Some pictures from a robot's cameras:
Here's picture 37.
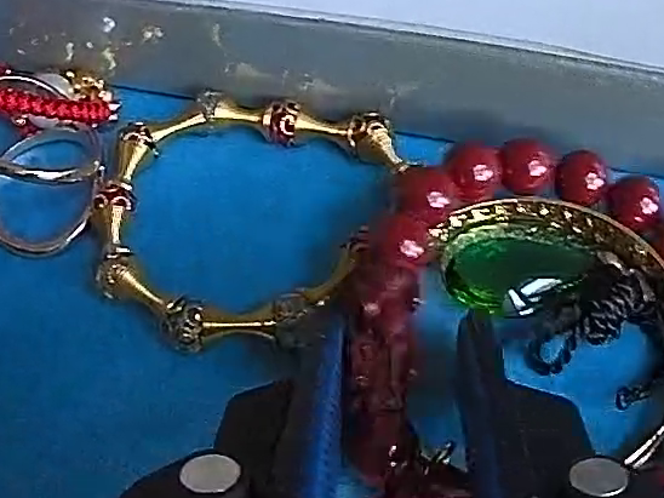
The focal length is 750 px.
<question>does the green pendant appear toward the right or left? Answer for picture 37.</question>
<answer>right</answer>
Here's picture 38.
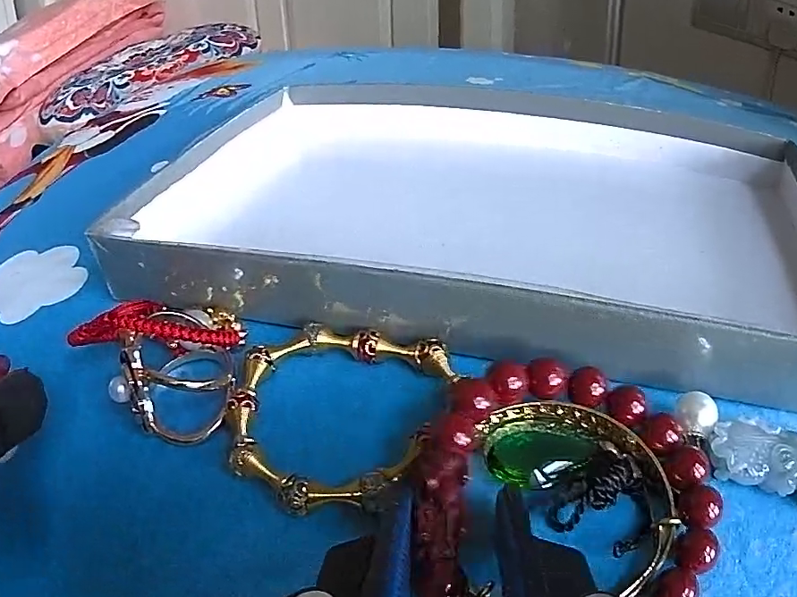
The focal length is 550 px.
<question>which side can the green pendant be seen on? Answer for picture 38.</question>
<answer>right</answer>
